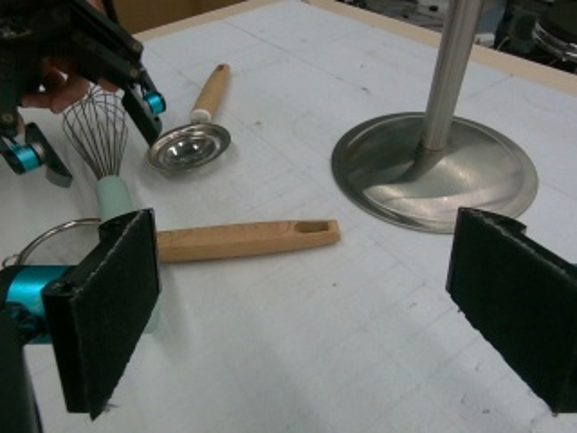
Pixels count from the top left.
Is the camera more than 10in away from the spot at pixel (375,358)?
A) Yes B) No
Answer:
B)
Is the camera more than 20in away from the spot at pixel (64,157)?
A) No B) Yes
Answer:
A)
Is the camera more than 10in away from the spot at pixel (242,347)?
A) No B) Yes
Answer:
A)
Is the camera more than 23in away from the spot at pixel (141,85)?
A) Yes B) No
Answer:
B)
Is the camera more than 20in away from the spot at pixel (201,199)?
A) No B) Yes
Answer:
A)
Is the camera more than 7.1in away from the spot at pixel (484,258)?
A) No B) Yes
Answer:
A)
Find the distance between the spot at pixel (74,150) and the camera.
A) 14.2in B) 6.9in C) 20.4in D) 9.9in
Answer:
A)
